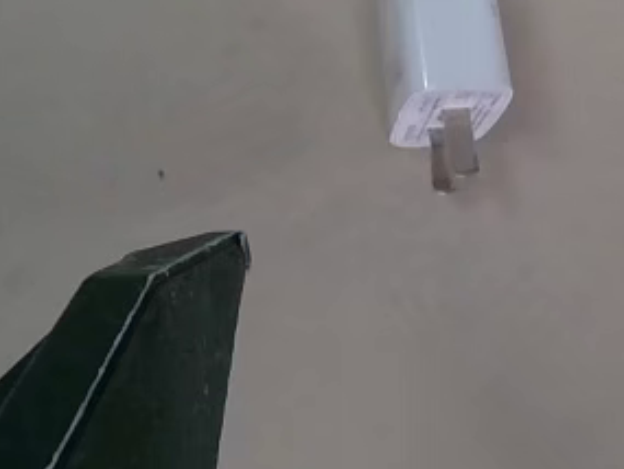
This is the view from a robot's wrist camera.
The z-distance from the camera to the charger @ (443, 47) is 18.9 centimetres.
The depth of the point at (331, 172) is 21.7 centimetres.
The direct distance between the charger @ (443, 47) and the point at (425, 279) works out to 5.7 centimetres.
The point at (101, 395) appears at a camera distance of 6.8 centimetres.
